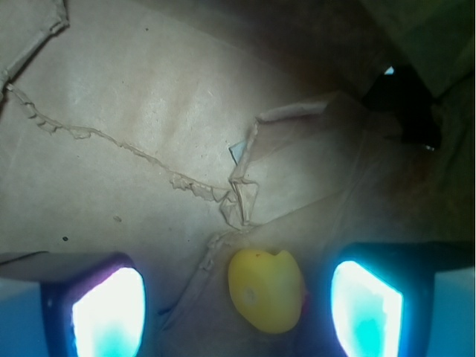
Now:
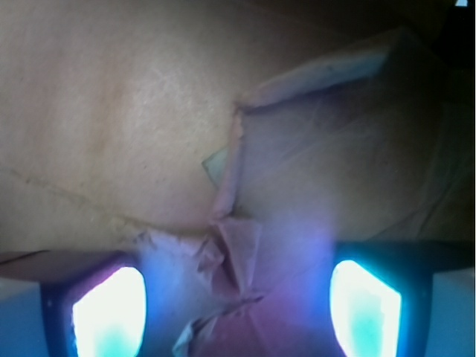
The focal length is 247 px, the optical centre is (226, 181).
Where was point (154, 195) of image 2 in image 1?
[199, 163]
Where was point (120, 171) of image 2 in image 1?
[181, 147]
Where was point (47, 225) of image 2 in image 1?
[129, 174]
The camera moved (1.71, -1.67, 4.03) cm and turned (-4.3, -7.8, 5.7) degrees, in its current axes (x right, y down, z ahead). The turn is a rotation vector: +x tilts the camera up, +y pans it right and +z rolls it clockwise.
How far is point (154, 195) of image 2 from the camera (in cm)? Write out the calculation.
Match in image 1: (199, 163)
Lens distortion: small
With the camera's turn undone = (199, 163) rotated by (4.3, 7.8, -5.7) degrees = (230, 146)
Parallax in x = 230 − 154 = 76 px
Pixels from centre = 230 − 226 = 4 px
Depth = (focal length × move right − pixels from centre × move ahead) ÷ parallax = (247 × 1.71 − 4 × 4.03) ÷ 76 = (422.37 − 16.12) ÷ 76 = 406.25 ÷ 76 = 5.3 cm
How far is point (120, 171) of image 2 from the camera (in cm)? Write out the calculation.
Match in image 1: (181, 147)
Lens distortion: small
With the camera's turn undone = (181, 147) rotated by (4.3, 7.8, -5.7) degrees = (211, 132)
Parallax in x = 211 − 120 = 91 px
Pixels from centre = 211 − 226 = -15 px
Depth = (focal length × move right − pixels from centre × move ahead) ÷ parallax = (247 × 1.71 − (-15) × 4.03) ÷ 91 = (422.37 − (-60.45)) ÷ 91 = 482.82 ÷ 91 = 5.3 cm
